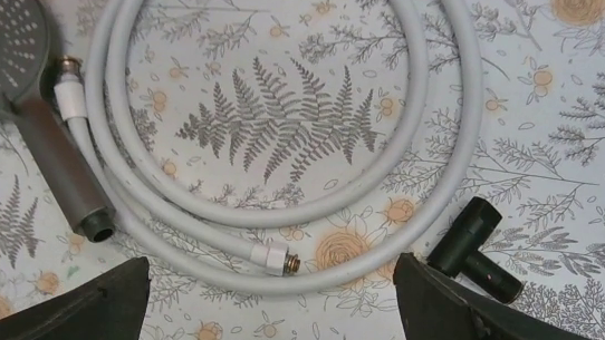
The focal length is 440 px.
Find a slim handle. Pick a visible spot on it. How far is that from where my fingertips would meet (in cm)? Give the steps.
Where the fingertips would meet: at (272, 267), depth ≈ 14.9 cm
Slim handle: at (83, 201), depth ≈ 30.4 cm
Ahead = object depth - fingertip depth = 30.4 - 14.9 = 15.5 cm
Right of the fingertips ≈ -13.3 cm
Down from the fingertips ≈ -2.6 cm
Straight-line distance = √(ahead² + right² + down²) = √(15.5² + (-13.3)² + (-2.6)²) = 20.6 cm
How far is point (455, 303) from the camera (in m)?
0.101
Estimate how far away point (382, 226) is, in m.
0.330
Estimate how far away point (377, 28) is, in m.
0.343
